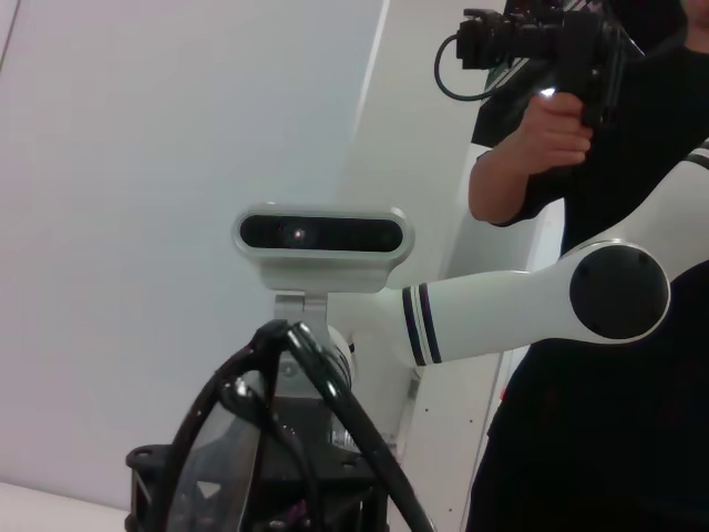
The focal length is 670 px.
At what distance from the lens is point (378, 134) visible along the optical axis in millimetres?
1665

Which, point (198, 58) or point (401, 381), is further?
point (401, 381)

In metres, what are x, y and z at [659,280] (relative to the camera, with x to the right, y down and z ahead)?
(0.211, 0.008, 0.459)

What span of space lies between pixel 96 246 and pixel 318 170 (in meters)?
0.256

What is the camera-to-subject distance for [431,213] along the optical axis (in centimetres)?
171.0

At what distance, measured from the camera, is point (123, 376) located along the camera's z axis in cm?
72.7

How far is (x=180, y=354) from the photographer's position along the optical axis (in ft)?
2.405

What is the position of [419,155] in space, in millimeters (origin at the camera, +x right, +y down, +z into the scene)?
(181, -285, 1690)

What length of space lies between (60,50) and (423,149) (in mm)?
1075

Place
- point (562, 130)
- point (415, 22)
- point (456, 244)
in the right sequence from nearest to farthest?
1. point (562, 130)
2. point (415, 22)
3. point (456, 244)

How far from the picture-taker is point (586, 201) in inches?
33.95

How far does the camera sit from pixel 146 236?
739mm

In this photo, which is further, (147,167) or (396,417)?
(396,417)

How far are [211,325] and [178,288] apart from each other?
2.09 inches

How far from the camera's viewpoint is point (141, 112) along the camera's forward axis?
0.750m

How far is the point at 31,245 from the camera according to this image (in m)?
0.727

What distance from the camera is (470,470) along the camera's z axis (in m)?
1.848

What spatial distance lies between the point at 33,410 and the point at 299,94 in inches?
17.65

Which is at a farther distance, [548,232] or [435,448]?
[548,232]

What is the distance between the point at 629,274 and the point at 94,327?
1.757 feet

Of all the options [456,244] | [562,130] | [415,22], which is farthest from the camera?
[456,244]

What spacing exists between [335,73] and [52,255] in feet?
1.221

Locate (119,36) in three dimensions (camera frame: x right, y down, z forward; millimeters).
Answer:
(-252, -258, 754)
